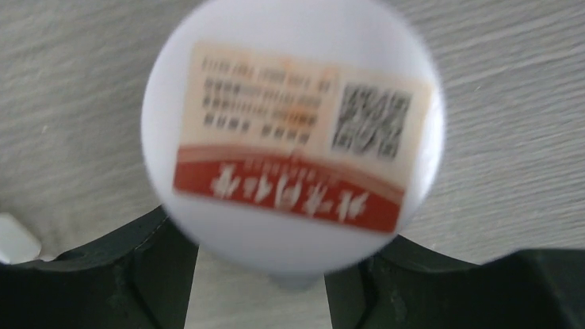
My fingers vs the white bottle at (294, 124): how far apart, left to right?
right 0.009 meters
